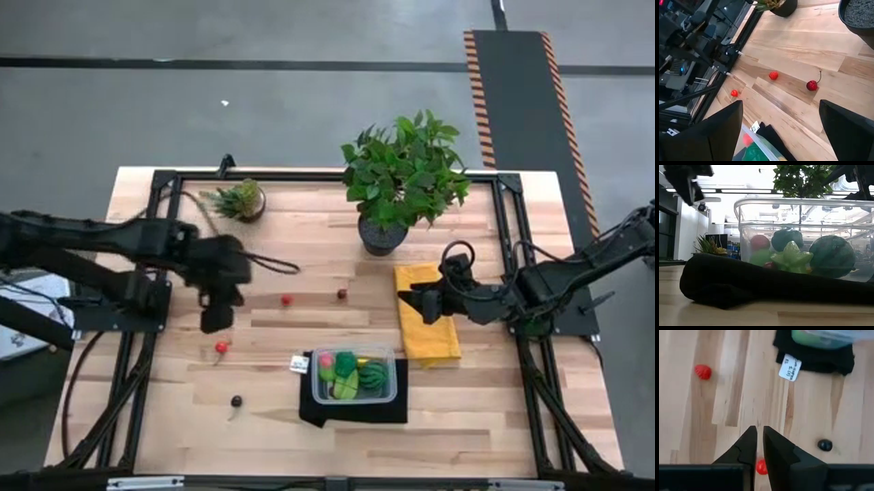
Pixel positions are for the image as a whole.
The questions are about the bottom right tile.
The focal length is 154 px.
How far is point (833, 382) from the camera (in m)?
0.315
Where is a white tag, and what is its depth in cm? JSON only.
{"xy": [790, 368], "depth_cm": 29.1}
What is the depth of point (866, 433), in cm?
33.5
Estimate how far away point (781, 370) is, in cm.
29.0
